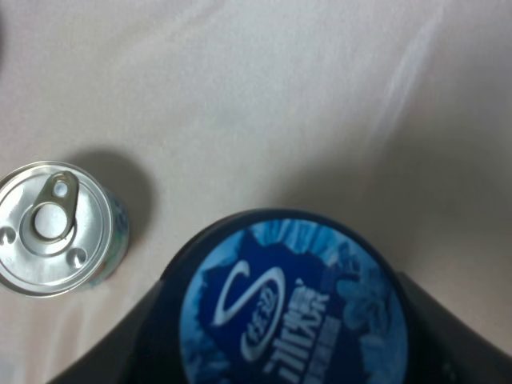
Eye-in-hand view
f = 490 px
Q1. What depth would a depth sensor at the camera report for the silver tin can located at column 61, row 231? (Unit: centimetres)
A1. The silver tin can located at column 61, row 231 sits about 24.0 cm away.

